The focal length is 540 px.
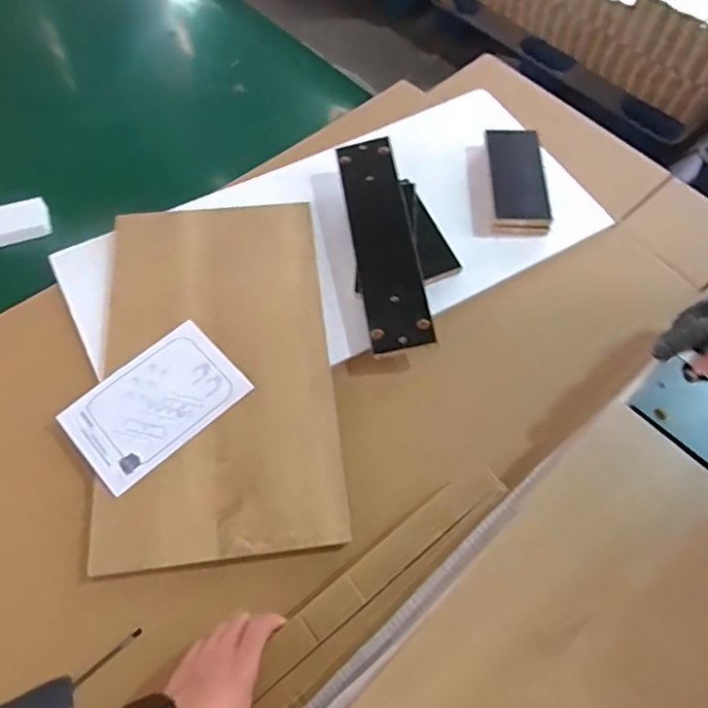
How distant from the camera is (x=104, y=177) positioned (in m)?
1.412

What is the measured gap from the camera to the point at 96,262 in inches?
31.37

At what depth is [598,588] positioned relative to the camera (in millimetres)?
503

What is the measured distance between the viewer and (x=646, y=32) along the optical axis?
1787 mm

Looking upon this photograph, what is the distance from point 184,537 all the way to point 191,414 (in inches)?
5.91

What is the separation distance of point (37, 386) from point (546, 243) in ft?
2.505

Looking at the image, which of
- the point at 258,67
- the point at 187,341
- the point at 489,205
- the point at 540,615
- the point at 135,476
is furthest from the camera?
the point at 258,67

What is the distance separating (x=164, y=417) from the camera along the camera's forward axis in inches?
27.43

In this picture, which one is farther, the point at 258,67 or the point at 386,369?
the point at 258,67

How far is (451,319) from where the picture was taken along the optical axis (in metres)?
0.781

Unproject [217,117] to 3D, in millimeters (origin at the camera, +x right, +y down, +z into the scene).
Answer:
(-361, -625, 1438)

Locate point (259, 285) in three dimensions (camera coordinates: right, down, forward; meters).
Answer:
(-0.138, -0.100, 0.794)

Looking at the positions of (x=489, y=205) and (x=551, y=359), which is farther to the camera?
(x=489, y=205)

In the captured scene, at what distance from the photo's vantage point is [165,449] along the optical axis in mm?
677

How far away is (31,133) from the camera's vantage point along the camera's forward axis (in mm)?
1257

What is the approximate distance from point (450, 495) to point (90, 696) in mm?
434

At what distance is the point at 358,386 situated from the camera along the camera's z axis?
0.750 metres

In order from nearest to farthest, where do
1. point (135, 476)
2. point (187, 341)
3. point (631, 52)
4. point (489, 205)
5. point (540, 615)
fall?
point (540, 615)
point (135, 476)
point (187, 341)
point (489, 205)
point (631, 52)

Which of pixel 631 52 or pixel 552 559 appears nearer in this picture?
pixel 552 559

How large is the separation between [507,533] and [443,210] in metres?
0.512

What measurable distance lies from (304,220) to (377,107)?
12.26 inches

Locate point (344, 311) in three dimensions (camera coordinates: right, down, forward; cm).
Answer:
(-1.3, -6.1, 77.9)

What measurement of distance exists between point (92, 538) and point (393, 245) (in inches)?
21.15
